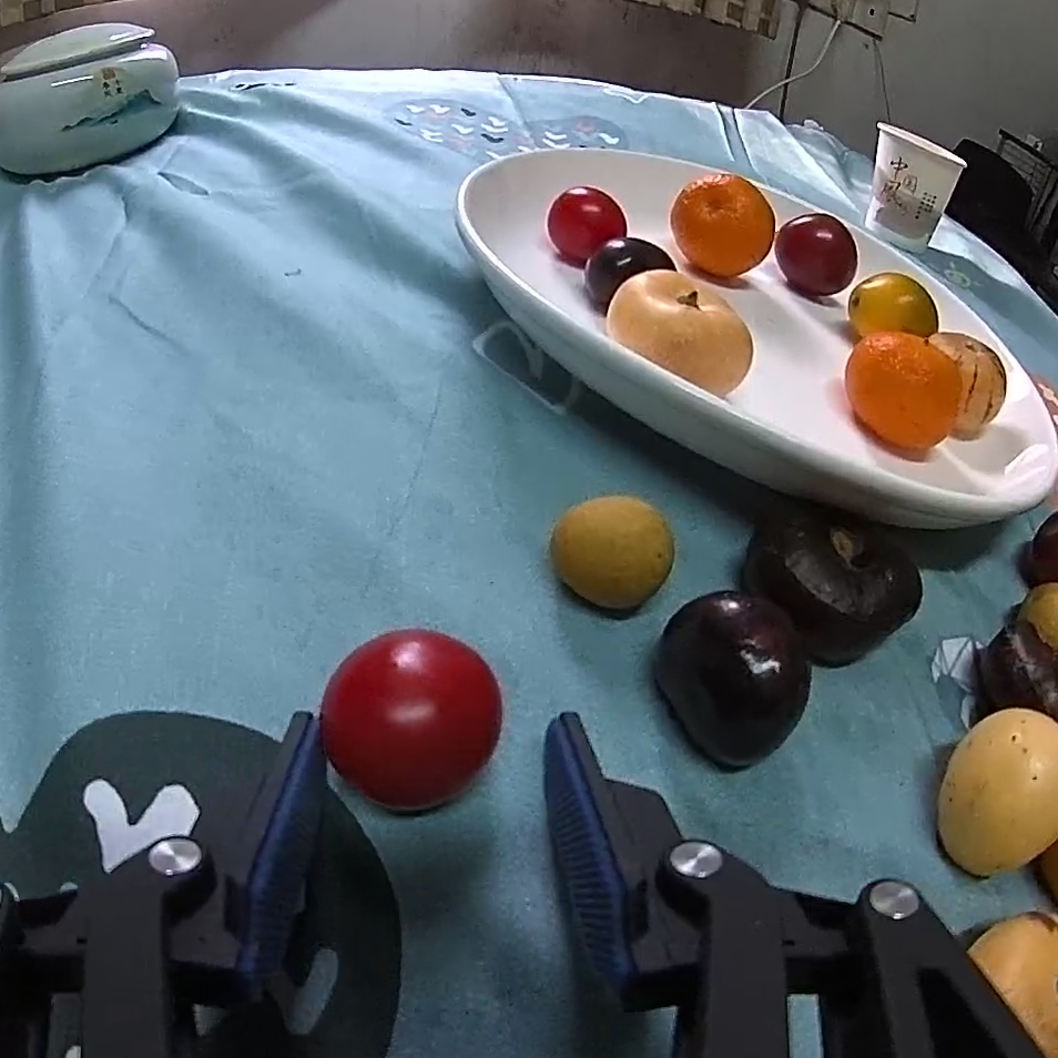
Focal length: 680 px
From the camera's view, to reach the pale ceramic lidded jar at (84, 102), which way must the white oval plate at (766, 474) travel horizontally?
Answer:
left
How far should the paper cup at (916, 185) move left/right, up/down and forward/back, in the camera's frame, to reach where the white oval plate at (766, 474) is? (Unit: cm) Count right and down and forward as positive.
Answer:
[-25.5, 23.9, -17.8]
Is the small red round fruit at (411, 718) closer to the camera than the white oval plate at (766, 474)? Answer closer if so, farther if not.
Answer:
closer
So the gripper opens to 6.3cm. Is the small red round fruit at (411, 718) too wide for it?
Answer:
No.
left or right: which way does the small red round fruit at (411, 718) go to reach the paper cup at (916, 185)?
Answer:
right
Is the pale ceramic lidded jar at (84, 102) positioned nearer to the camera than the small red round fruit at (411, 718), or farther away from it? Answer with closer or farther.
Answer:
farther
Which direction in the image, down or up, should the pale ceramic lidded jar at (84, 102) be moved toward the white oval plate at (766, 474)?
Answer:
down
